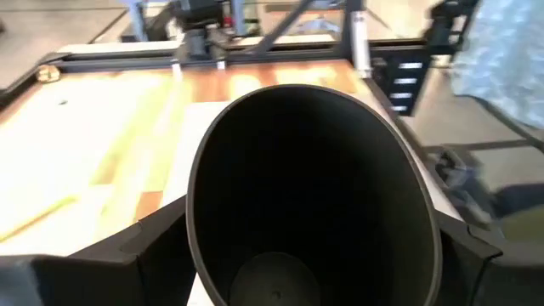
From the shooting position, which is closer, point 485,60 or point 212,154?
point 212,154

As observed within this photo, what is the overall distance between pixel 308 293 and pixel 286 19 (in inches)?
23.60

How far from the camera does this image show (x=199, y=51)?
2.129 ft

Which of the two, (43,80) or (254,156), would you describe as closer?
(254,156)

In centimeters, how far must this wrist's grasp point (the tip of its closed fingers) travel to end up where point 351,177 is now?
2.4

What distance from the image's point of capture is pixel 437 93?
2.505m

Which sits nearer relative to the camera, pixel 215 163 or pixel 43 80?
pixel 215 163

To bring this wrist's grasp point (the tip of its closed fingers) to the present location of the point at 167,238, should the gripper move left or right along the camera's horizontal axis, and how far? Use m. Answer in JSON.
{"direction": "left", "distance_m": 0.037}

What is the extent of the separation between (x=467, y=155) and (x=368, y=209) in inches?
13.10

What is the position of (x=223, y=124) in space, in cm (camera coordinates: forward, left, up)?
(9.2, 1.7, 1.0)

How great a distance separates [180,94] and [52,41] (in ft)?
11.597

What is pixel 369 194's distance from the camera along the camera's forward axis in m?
0.108

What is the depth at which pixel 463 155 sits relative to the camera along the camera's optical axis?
1.184 feet

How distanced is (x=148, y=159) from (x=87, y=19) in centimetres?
440.7

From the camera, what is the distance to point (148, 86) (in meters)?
0.623

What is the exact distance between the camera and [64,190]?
38.5 cm

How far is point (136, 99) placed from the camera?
57.6 cm

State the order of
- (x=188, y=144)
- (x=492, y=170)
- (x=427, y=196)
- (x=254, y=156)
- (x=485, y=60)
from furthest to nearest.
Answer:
1. (x=485, y=60)
2. (x=492, y=170)
3. (x=188, y=144)
4. (x=254, y=156)
5. (x=427, y=196)

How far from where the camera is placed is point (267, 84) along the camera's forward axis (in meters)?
0.629

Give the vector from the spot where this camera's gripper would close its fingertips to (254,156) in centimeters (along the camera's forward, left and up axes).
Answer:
(0.8, 1.8, 1.8)

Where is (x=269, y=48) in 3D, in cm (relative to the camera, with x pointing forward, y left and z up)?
(68.2, 1.0, 26.4)

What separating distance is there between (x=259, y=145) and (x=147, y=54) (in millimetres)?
725

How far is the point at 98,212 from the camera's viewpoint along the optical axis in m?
0.357

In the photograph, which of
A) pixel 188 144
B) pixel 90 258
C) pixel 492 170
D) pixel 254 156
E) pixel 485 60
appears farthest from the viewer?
pixel 485 60

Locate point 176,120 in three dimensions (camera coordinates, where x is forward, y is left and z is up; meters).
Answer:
(0.519, 0.184, 0.066)

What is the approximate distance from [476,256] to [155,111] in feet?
1.859

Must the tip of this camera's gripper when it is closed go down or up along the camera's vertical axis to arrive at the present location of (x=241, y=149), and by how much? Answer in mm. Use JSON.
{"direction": "up", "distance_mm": 22}
